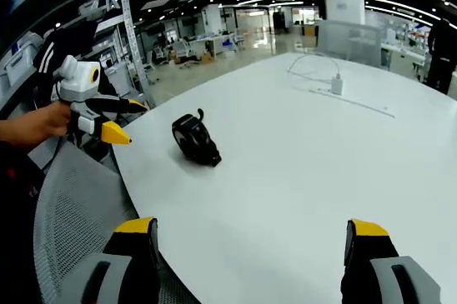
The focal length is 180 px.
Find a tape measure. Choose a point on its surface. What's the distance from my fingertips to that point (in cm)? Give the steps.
Where the fingertips would meet: pixel (257, 214), depth ~ 12.5 cm
Tape measure: pixel (193, 140), depth ~ 29.6 cm
Ahead = object depth - fingertip depth = 29.6 - 12.5 = 17.1 cm
Right of the fingertips ~ -10.6 cm
Down from the fingertips ~ -5.0 cm
Total distance = sqrt(ahead**2 + right**2 + down**2) = sqrt(17.1**2 + (-10.6)**2 + (-5.0)**2) = 20.7 cm
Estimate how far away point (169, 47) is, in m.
4.486
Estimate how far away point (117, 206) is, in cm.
23.2
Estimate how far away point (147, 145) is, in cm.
39.8
